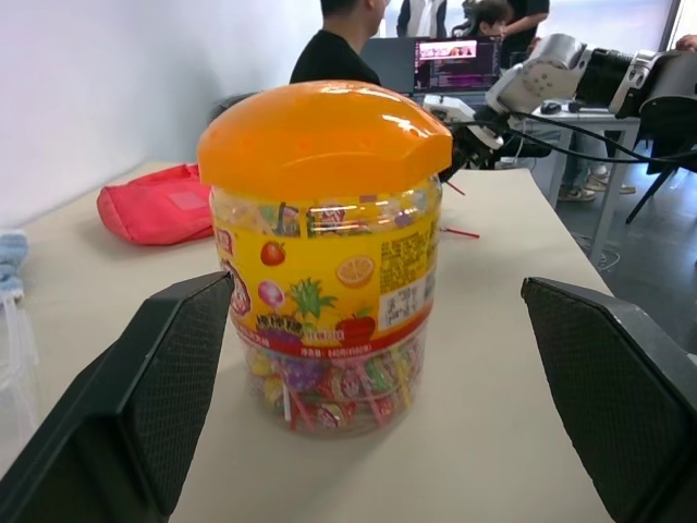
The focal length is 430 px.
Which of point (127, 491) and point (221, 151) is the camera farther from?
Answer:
point (221, 151)
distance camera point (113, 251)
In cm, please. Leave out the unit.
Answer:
46.0
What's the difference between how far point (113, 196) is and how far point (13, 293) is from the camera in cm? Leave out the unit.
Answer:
13.1
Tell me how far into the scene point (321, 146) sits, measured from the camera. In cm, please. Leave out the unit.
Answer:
16.7
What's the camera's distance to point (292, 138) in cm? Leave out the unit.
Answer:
16.9
